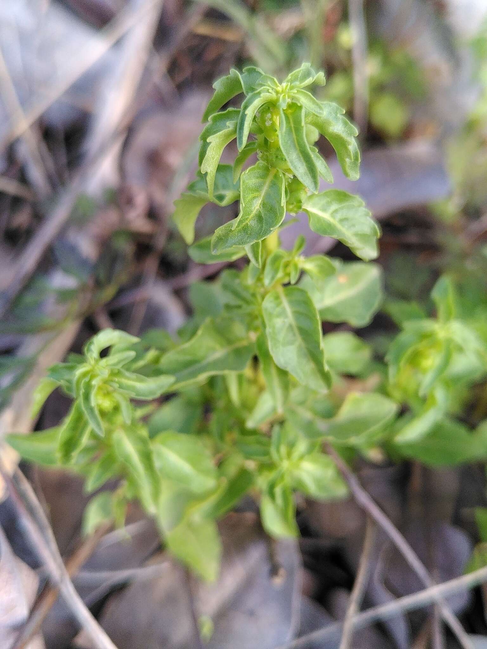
the green leaf at (296,335) grip opening: 0.5 inches
camera range to the green leaf at (296,335): 5.6 inches
